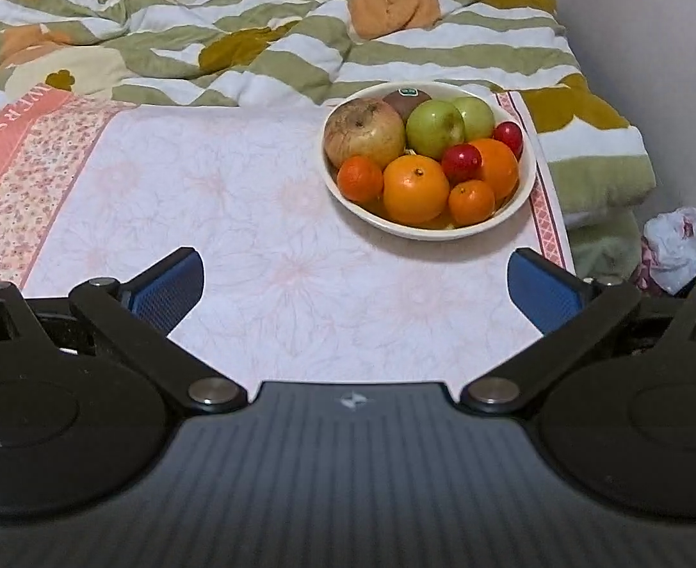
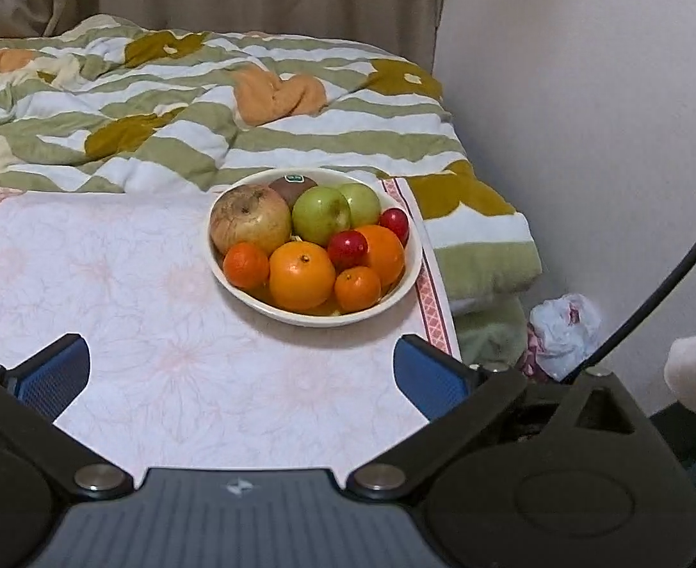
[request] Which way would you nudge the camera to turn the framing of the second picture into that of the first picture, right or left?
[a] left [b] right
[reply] [a] left
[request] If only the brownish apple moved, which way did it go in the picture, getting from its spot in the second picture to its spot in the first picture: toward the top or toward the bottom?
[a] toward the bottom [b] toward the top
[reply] [b] toward the top
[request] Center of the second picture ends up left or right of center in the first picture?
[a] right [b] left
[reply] [a] right
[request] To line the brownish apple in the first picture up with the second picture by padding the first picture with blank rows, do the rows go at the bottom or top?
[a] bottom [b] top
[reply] [b] top
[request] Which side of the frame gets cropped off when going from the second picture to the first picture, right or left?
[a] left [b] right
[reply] [b] right
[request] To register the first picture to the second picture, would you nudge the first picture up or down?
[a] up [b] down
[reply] [b] down
